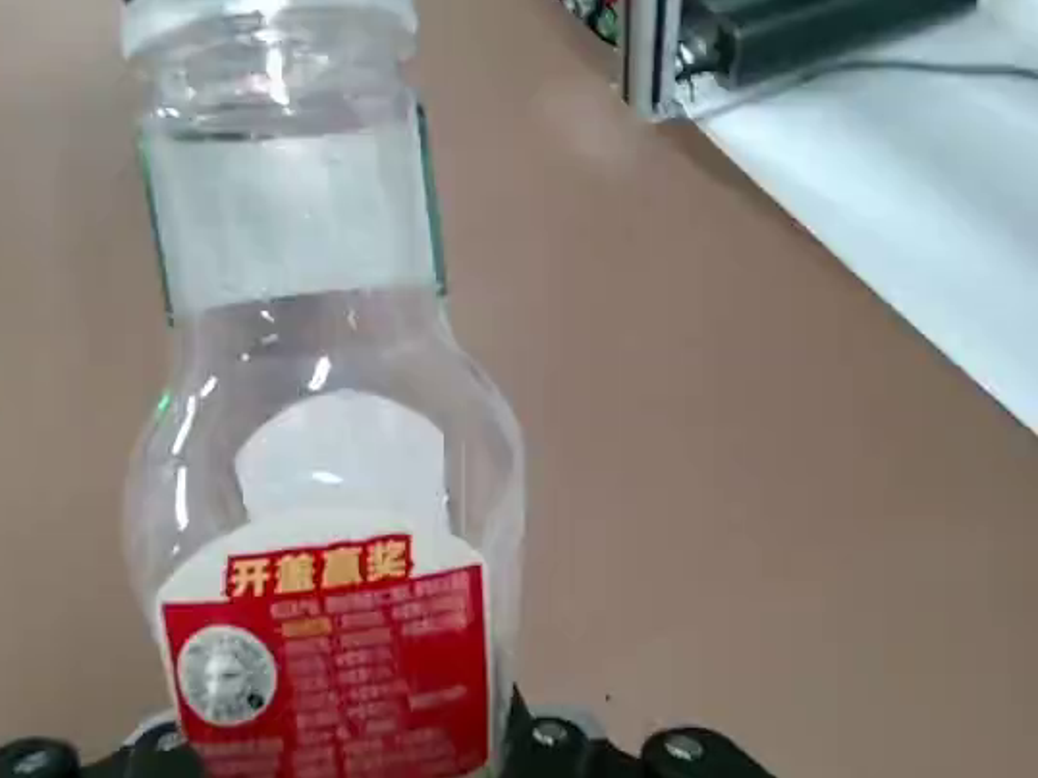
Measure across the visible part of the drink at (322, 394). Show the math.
Real span: about 4.7 cm
Edges: (170, 395), (498, 394)
Apparent span = sqrt((498 - 170)^2 + (395 - 394)^2) = 328 px
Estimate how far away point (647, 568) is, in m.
0.445
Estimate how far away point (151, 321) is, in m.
0.658
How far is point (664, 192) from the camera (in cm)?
62.7
